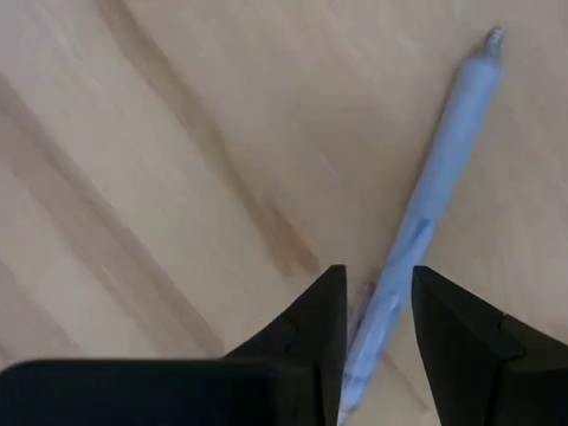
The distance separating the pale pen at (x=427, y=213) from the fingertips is 0.030 metres.
